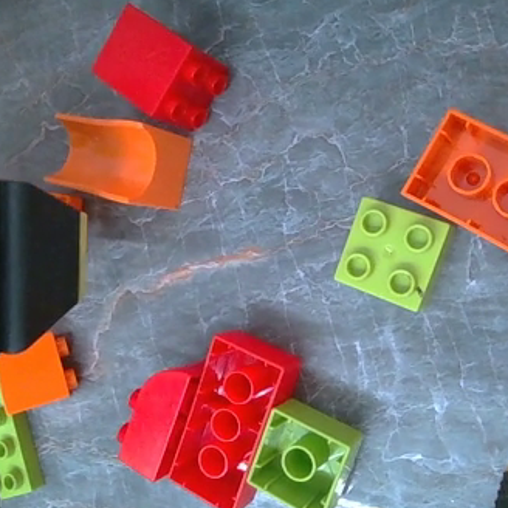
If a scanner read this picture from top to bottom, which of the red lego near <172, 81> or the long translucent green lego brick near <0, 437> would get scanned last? the long translucent green lego brick
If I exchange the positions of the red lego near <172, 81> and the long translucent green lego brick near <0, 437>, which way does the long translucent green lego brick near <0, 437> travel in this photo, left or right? right
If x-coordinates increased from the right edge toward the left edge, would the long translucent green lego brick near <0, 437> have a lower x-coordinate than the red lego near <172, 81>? no
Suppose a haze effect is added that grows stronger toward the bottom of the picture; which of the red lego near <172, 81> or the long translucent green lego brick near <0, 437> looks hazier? the long translucent green lego brick
